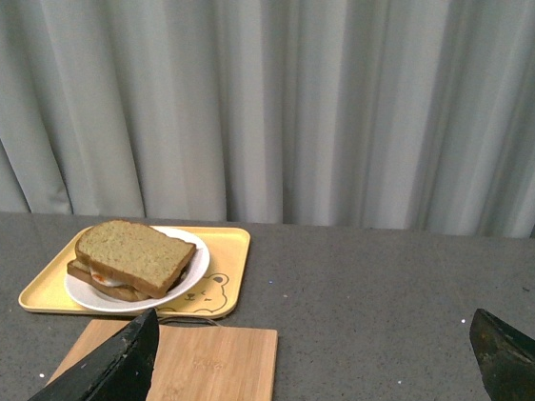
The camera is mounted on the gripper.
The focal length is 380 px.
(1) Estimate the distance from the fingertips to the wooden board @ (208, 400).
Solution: Approx. 324 mm
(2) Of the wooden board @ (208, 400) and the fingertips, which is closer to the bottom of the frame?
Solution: The wooden board @ (208, 400)
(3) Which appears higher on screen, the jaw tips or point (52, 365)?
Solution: The jaw tips
